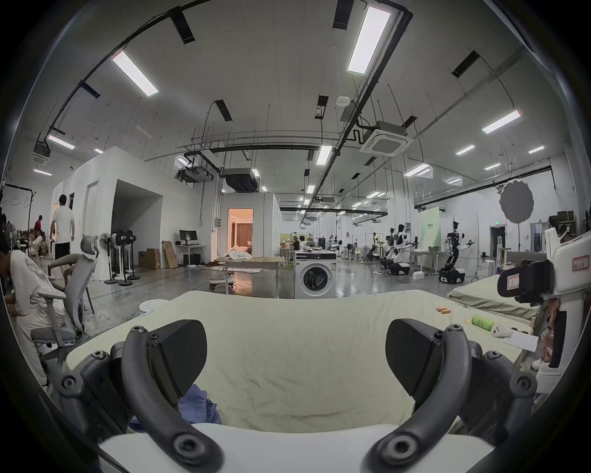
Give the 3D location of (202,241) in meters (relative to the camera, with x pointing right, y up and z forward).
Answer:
(-3.802, -0.176, 6.419)

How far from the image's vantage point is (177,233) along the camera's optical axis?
5.351m

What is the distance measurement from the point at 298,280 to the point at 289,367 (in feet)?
6.434

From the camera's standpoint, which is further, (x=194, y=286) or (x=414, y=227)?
(x=414, y=227)

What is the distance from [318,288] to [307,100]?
5.440 metres

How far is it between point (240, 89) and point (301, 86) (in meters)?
1.809

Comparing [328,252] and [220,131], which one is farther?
[220,131]

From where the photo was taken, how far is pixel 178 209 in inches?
211.26

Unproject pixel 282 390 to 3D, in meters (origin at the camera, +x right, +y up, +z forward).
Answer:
(-0.039, -0.445, 0.375)

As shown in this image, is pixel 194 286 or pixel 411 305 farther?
pixel 194 286

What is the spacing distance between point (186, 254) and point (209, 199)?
2.483 m

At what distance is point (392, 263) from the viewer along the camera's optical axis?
16.023 ft

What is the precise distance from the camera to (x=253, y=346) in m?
0.602

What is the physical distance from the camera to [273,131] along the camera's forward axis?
6.025 m

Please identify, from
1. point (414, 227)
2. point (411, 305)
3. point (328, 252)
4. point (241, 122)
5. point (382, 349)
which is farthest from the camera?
point (414, 227)

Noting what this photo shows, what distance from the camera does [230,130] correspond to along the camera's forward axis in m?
5.800

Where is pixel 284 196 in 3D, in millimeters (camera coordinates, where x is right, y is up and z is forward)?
(-586, 2095, 8974)

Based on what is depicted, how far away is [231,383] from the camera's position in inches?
14.77

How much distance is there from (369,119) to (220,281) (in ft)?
21.953

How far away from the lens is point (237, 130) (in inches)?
231.48

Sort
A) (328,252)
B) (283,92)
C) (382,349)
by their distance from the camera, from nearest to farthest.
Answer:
(382,349) < (328,252) < (283,92)

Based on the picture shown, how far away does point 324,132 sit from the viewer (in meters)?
6.098

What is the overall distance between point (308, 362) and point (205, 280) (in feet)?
13.334
